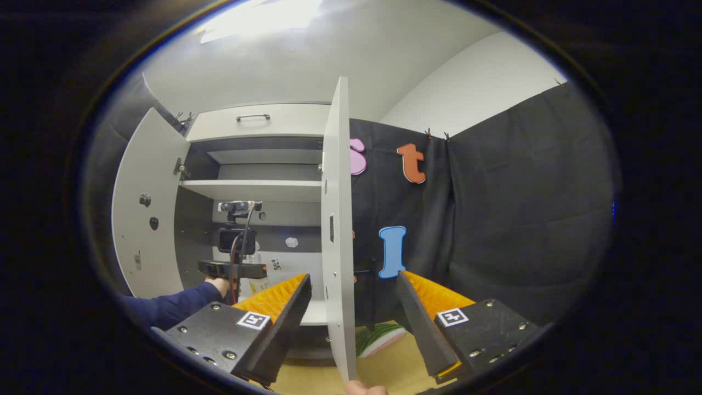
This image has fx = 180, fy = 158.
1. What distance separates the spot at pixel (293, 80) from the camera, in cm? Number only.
130.0
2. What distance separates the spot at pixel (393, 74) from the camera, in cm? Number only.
127.1
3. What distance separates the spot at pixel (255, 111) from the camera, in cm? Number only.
46.4
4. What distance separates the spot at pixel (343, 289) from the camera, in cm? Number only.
17.7
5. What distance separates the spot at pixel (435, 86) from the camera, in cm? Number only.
113.7
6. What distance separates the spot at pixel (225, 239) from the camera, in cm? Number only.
26.9
